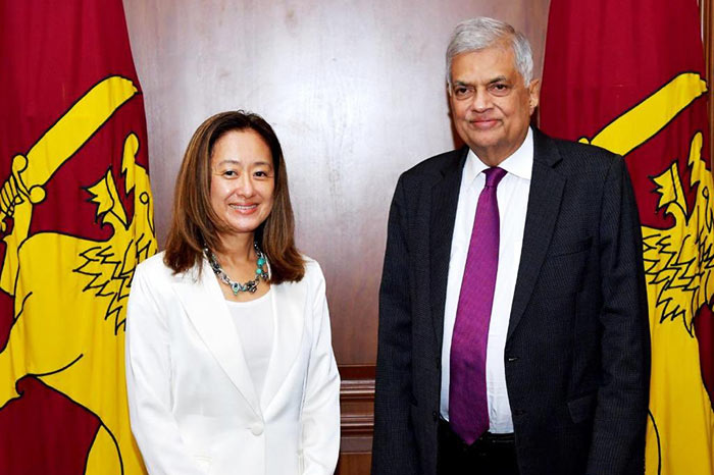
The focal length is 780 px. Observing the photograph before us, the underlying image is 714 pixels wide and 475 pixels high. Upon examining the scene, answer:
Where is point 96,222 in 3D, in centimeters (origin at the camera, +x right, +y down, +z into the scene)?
(-84, -5, 249)

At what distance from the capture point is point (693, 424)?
99.2 inches

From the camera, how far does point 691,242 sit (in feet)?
8.23

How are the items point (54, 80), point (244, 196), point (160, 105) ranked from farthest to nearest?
point (160, 105), point (54, 80), point (244, 196)

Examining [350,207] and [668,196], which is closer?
[668,196]

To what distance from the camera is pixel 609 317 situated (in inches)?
75.5

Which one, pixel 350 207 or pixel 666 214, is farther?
pixel 350 207

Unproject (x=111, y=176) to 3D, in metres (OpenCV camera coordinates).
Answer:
(-0.79, -0.20, 2.50)

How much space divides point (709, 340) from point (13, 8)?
8.22 ft

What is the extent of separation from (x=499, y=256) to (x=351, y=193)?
1123 mm

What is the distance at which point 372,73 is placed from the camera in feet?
9.78

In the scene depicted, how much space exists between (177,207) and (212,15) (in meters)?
1.24

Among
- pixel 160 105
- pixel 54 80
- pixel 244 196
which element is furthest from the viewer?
pixel 160 105

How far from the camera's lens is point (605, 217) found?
6.29 feet

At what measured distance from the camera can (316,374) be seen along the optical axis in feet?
6.74

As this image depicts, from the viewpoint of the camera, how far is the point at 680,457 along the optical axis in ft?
8.32

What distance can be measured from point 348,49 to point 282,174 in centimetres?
107

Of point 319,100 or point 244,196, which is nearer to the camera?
point 244,196

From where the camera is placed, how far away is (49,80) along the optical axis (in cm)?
244

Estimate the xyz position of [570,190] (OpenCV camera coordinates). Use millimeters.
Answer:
(541, -120, 1969)

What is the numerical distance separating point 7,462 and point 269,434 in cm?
109

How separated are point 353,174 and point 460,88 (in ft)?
3.34

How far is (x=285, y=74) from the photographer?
2.96 metres
